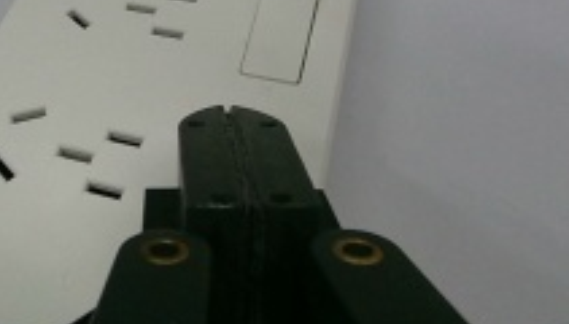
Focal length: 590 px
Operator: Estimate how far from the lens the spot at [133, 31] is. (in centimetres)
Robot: It's roughly 13.7 cm from the lens.
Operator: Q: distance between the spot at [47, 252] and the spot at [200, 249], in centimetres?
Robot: Somewhere around 5.0 cm.
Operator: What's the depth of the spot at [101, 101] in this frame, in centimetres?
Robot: The camera is 12.6 cm from the spot at [101, 101].
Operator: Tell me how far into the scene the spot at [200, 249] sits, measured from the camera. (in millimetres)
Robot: Maybe 72 mm.
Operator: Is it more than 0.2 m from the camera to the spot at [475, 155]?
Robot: nope
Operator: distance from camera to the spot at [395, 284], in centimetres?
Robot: Depth: 6.8 cm.
